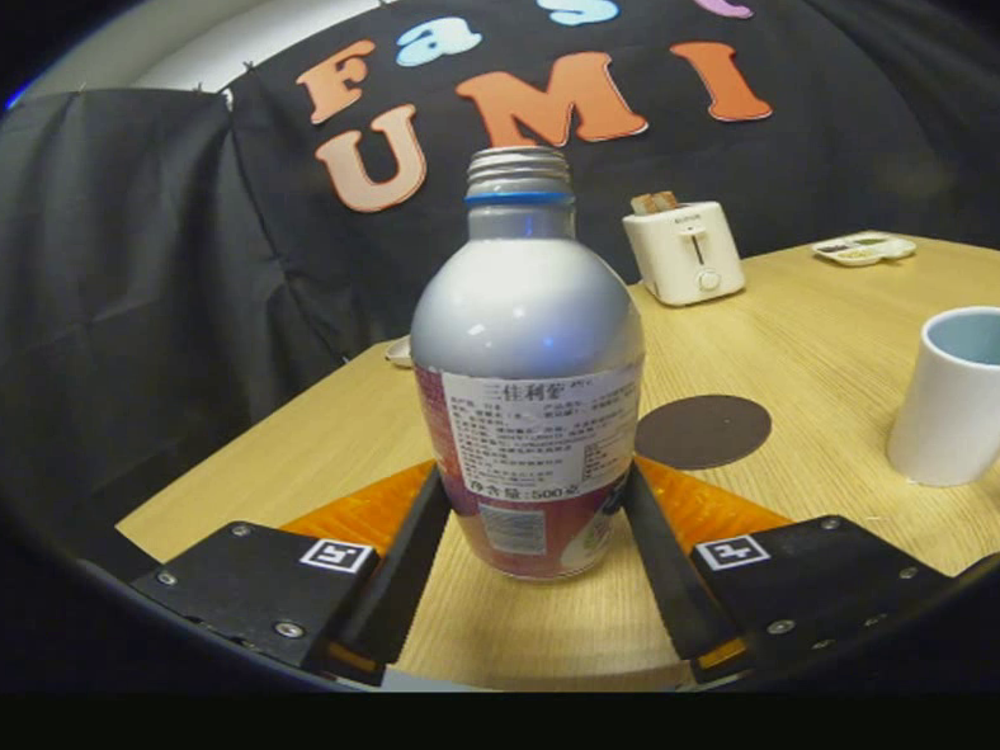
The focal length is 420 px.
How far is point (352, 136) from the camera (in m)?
0.79
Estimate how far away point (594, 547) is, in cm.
12.2
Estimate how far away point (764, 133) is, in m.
0.61
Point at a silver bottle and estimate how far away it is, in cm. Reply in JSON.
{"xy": [527, 325], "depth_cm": 9.1}
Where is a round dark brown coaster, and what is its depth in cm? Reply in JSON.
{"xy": [701, 433], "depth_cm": 22.7}
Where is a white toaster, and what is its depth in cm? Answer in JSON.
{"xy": [684, 251], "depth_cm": 48.2}
